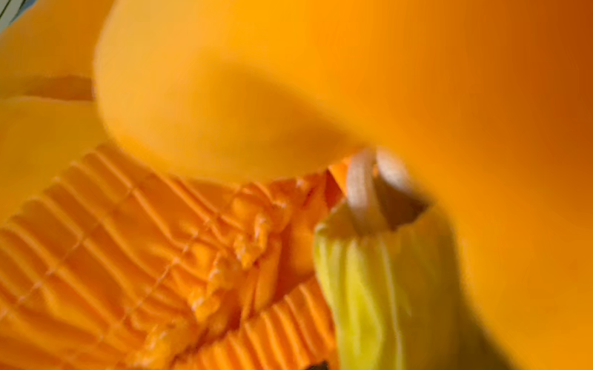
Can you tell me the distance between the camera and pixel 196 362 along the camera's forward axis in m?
0.118

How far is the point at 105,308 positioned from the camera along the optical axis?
116mm

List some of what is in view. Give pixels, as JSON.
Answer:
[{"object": "yellow shorts", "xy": [401, 320]}]

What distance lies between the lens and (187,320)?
12.1 centimetres

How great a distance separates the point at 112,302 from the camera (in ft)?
0.379

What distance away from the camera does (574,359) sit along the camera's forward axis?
5.2 cm

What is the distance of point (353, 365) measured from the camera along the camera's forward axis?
0.210 feet
